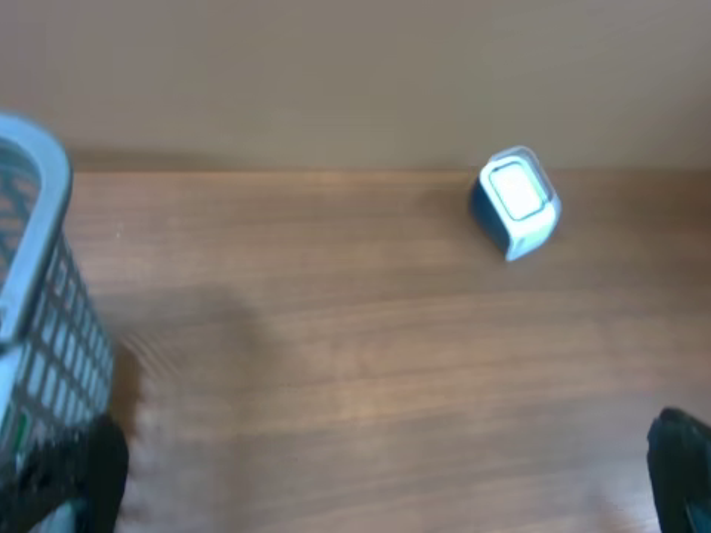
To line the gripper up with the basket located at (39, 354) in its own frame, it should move 22.8 cm left and 11.0 cm down.
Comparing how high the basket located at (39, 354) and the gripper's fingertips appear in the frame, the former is higher.
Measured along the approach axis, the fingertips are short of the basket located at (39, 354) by 17.5 cm.
